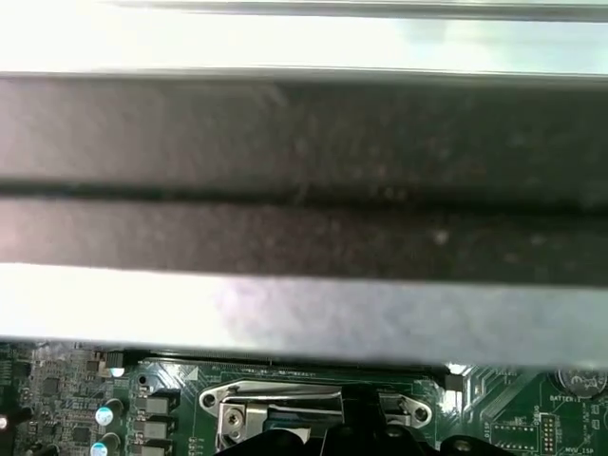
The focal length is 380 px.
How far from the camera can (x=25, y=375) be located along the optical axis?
0.570 ft

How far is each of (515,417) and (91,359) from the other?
0.628 ft

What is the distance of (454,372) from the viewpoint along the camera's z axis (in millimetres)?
158

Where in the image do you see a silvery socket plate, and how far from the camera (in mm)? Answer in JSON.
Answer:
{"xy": [286, 399], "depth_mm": 164}

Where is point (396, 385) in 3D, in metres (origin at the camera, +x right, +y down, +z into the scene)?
(0.041, 0.068, 0.166)

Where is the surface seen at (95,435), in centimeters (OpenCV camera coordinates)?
(-9.5, 9.2, 17.0)

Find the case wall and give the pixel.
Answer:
(304, 172)

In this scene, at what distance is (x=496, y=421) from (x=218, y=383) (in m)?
0.12

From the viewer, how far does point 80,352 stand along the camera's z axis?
0.570 feet

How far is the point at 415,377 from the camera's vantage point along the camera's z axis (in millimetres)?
166

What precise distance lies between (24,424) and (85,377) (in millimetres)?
34

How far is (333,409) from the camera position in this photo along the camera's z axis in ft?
0.54

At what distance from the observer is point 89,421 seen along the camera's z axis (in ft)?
0.56

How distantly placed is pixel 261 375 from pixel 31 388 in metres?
0.11

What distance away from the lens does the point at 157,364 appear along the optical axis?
0.564 ft

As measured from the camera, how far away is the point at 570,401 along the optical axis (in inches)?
6.39
